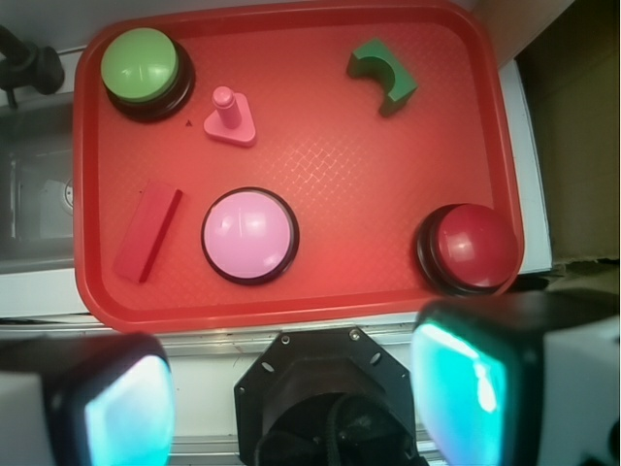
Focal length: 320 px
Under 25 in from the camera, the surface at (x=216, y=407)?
yes
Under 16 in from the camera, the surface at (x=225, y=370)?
yes
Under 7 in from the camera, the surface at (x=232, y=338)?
no
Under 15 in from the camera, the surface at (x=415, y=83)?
yes
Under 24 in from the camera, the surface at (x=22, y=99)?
yes
